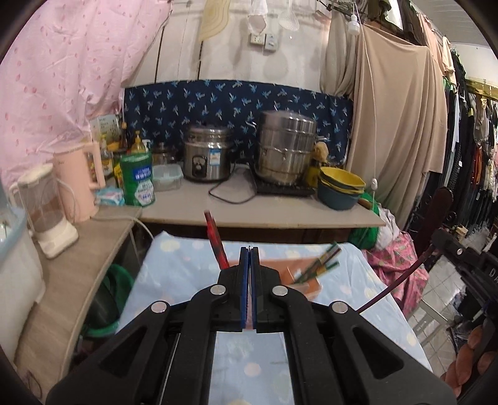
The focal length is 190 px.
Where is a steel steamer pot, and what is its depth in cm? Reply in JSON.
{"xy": [286, 135], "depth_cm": 74.2}
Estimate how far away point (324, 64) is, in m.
0.982
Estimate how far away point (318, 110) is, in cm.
104.1
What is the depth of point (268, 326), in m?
0.065
